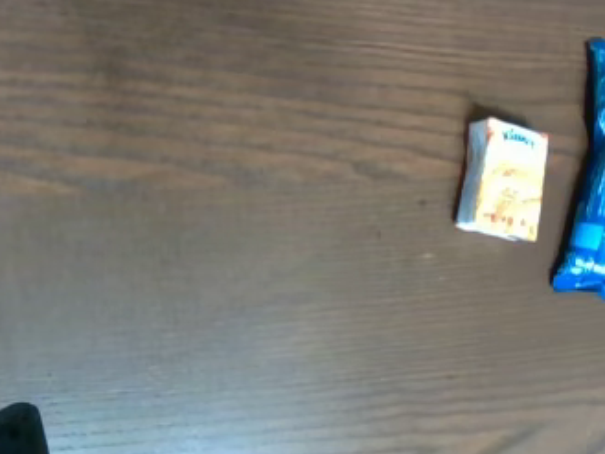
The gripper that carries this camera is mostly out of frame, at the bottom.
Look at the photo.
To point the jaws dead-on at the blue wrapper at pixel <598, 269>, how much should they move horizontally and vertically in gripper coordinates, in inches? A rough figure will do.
8 inches to the right and 6 inches down.

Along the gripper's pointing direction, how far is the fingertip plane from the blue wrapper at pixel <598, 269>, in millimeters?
~300 millimeters.

